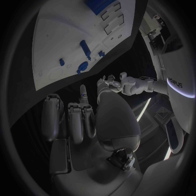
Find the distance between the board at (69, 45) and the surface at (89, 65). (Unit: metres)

Roughly 0.250 metres.

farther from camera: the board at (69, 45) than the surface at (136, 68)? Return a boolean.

False

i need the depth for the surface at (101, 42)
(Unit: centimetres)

It's roughly 18.3 centimetres from the lens.

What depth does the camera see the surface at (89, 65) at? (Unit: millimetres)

Looks like 340 millimetres.

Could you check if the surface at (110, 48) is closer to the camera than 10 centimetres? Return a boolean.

False

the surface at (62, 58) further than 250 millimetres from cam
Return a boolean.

False

